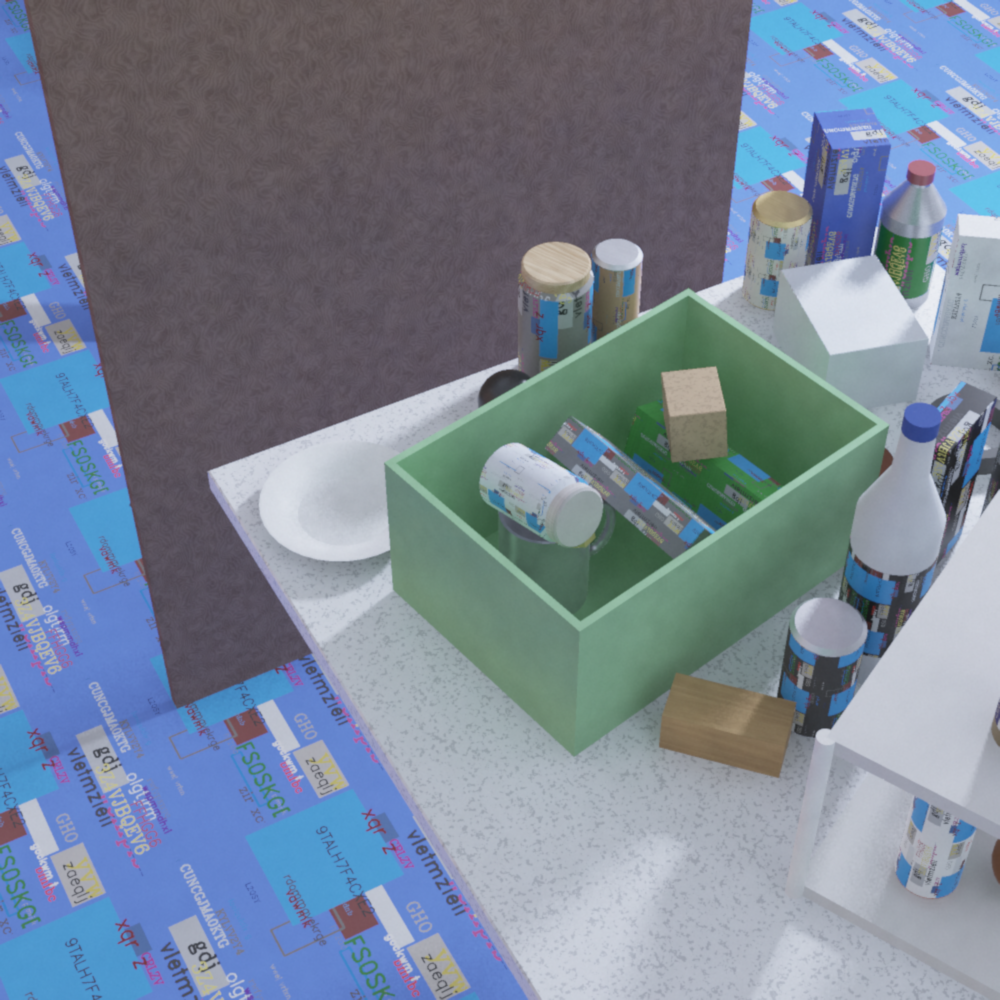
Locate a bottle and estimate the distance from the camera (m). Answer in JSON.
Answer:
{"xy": [895, 538], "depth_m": 1.507}

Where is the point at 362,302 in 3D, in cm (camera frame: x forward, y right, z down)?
(224.1, -17.2, -24.6)

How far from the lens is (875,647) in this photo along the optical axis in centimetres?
160.2

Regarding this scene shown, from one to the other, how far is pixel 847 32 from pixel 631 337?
2.346 metres

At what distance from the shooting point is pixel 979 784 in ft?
4.292

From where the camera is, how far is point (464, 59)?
2.078m

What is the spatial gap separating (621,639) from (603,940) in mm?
248

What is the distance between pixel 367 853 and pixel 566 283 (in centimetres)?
93.3

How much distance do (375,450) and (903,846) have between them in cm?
67.9

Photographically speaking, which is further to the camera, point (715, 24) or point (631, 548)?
point (715, 24)

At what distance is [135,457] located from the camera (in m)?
2.218

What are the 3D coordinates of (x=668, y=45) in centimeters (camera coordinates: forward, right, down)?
(222.1, 20.8, -56.2)

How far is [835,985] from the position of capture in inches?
56.18

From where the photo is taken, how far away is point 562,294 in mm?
1822

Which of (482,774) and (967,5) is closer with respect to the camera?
(482,774)

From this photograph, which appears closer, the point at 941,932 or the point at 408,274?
the point at 941,932

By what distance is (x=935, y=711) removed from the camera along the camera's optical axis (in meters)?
1.355

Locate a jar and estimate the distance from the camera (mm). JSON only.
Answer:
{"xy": [553, 305], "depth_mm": 1825}

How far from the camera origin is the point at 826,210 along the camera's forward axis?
6.408 ft
